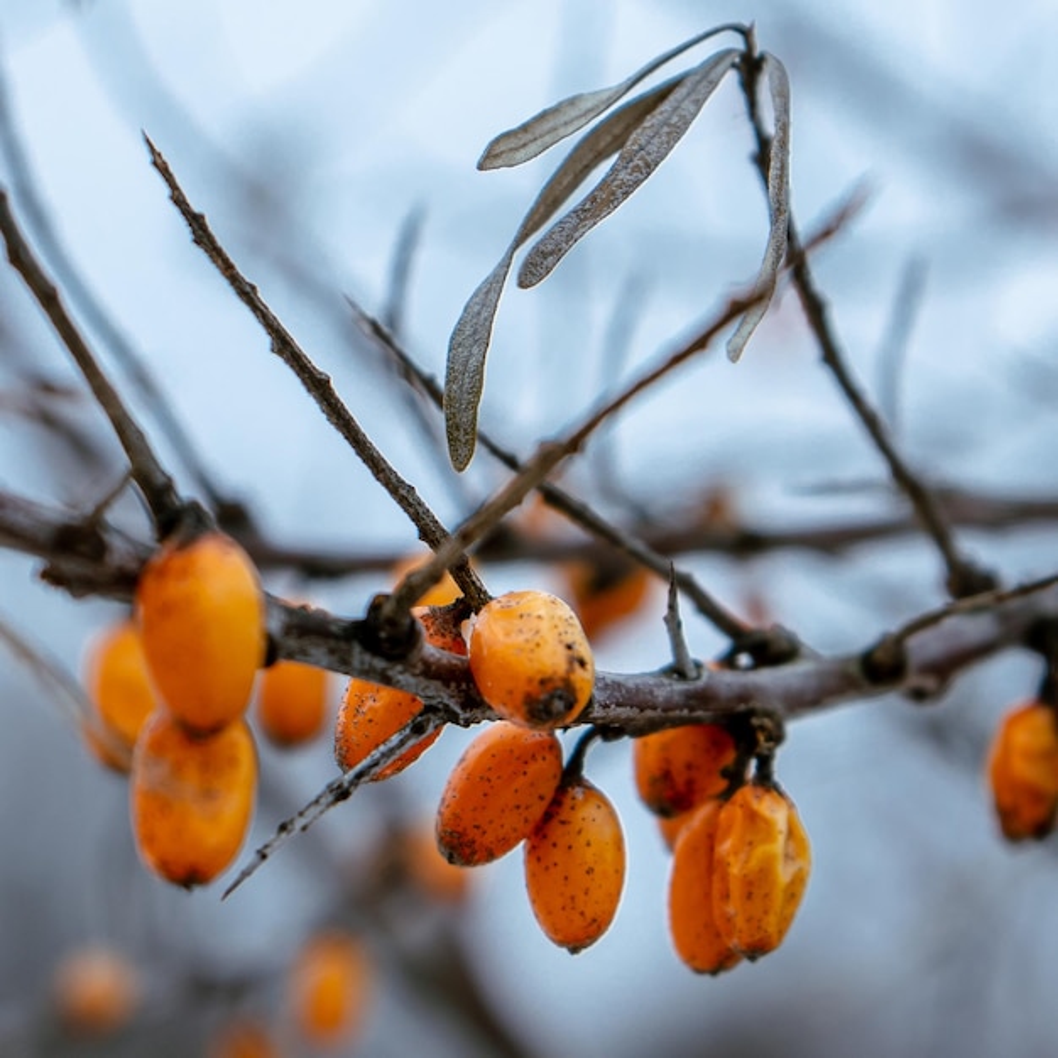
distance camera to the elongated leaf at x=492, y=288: 0.104 meters
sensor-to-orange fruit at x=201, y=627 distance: 0.085 meters
